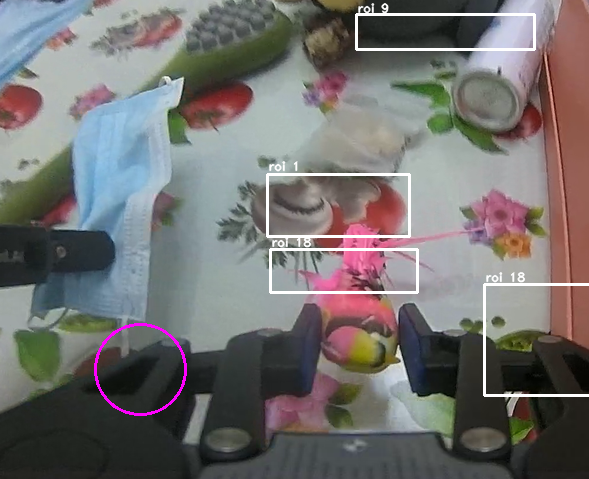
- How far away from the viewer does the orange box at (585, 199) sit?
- It's about 19.2 centimetres away.
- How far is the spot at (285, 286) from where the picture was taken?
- Maybe 26.0 centimetres.
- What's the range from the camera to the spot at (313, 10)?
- Around 43.9 centimetres.
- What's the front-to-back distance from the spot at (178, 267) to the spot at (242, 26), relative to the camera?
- About 8.1 centimetres.
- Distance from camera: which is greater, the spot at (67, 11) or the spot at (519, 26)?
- I think the spot at (67, 11).
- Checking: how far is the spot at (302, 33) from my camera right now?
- It's 42.2 centimetres away.
